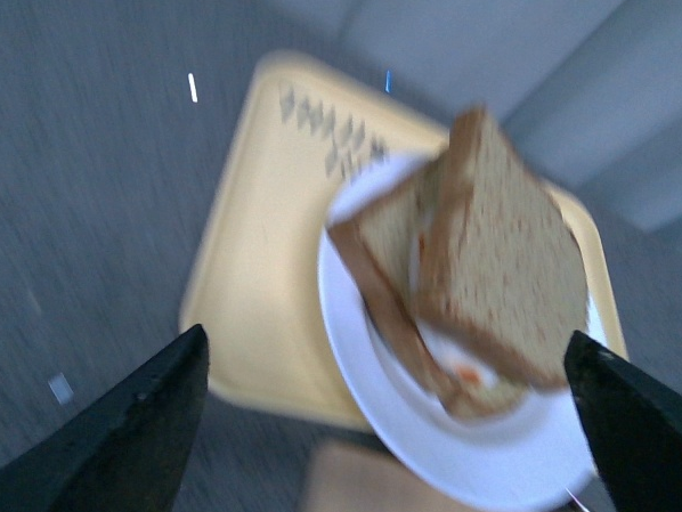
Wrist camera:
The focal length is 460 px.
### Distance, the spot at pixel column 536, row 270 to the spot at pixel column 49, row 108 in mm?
Looks like 260 millimeters.

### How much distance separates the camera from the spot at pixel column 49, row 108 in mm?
Roughly 233 millimeters from the viewpoint.

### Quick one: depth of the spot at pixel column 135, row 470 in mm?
That's 71 millimeters.

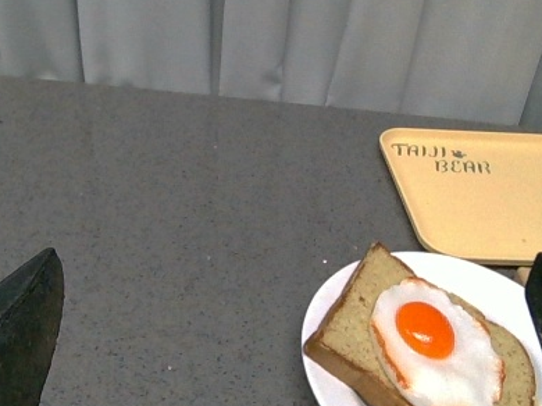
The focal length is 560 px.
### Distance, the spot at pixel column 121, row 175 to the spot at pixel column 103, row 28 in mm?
Looks like 232 millimeters.

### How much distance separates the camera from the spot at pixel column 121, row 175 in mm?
Roughly 574 millimeters from the viewpoint.

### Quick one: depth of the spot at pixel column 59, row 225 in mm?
That's 499 millimeters.

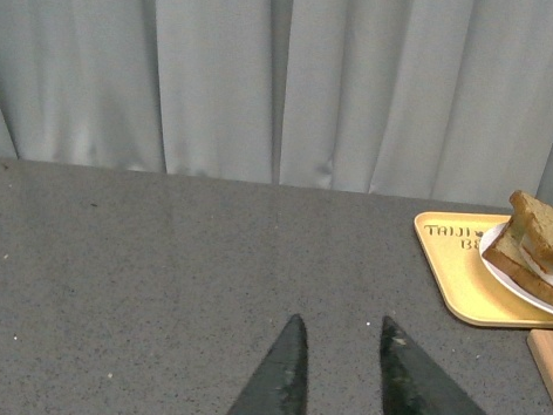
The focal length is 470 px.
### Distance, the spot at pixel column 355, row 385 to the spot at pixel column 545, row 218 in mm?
Looks like 295 millimeters.

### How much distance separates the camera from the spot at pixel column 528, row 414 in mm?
Roughly 381 millimeters from the viewpoint.

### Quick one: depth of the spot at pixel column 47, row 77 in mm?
That's 734 millimeters.

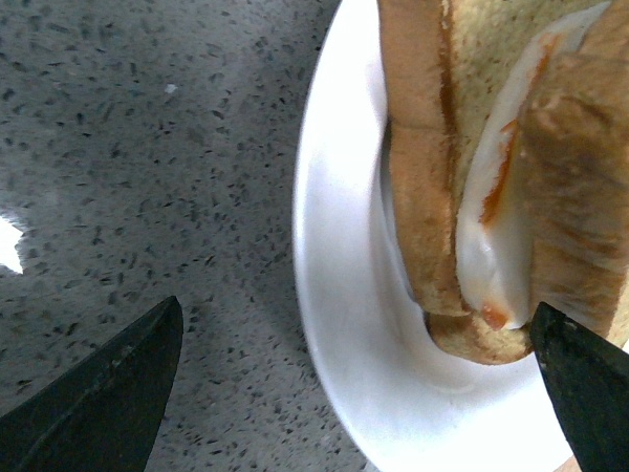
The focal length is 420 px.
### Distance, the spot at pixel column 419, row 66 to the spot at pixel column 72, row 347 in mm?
Looks like 101 millimeters.

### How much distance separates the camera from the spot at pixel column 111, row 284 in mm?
Roughly 98 millimeters from the viewpoint.

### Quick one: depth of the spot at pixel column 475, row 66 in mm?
That's 93 millimeters.

